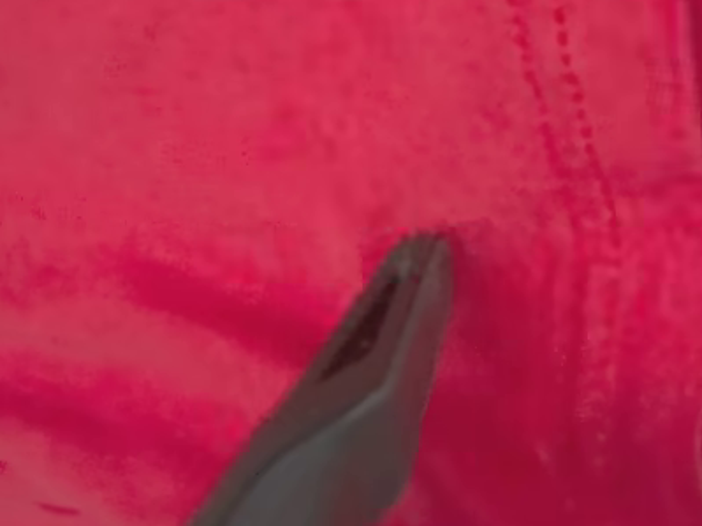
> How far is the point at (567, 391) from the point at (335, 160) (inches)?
1.6 in.
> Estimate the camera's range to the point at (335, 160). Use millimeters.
112 mm.
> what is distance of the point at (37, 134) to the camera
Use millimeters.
137 mm.
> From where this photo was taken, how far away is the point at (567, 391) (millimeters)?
104 mm.
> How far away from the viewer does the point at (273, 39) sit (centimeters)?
11.1 cm.
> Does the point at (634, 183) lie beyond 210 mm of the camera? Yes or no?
No.
